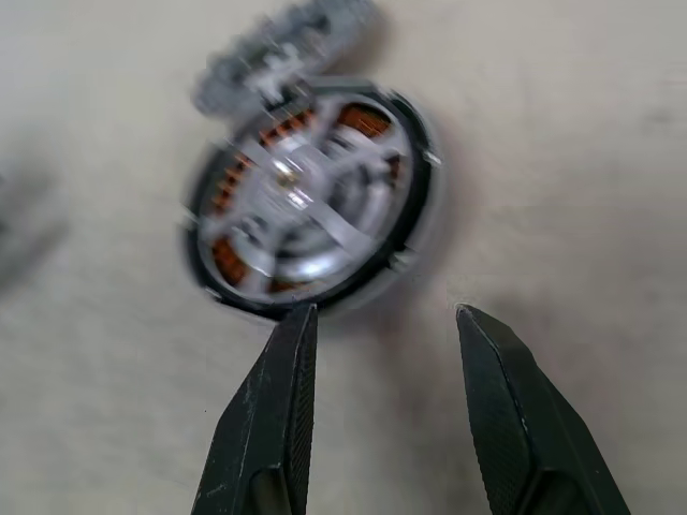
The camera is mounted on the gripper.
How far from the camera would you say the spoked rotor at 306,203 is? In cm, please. 13.5
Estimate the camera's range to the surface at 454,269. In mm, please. 127
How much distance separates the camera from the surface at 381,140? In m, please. 0.137
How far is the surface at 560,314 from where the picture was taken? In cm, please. 10.8
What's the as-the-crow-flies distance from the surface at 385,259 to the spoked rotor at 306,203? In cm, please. 3.3
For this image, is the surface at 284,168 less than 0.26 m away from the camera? yes
